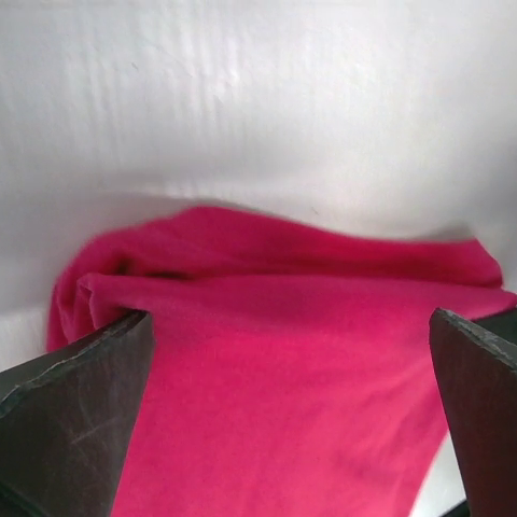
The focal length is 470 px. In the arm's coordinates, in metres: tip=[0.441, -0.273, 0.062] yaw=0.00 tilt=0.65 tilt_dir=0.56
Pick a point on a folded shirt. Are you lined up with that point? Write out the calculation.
Folded shirt: at (288, 366)
Spot straight below the gripper: (236, 262)
Offset right in the picture ≈ 0.018 m
Offset up in the picture ≈ -0.058 m
Picture right, in the arm's axes = (cos(yaw), sin(yaw)) = (cos(0.00), sin(0.00)) = (1.000, 0.000)
Picture up, in the arm's axes = (-sin(yaw), cos(yaw)) = (0.000, 1.000)
Move = offset right · picture right + offset up · picture up = 0.018 · (1.000, 0.000) + (-0.058) · (0.000, 1.000) = (0.018, -0.058) m
Goal = tip + move = (0.441, -0.273) + (0.018, -0.058) = (0.459, -0.331) m
Length of the move = √(0.018² + (-0.058)²) = 0.061 m
Lined up (within 0.02 m)? 0.061 ≥ 0.02, so no
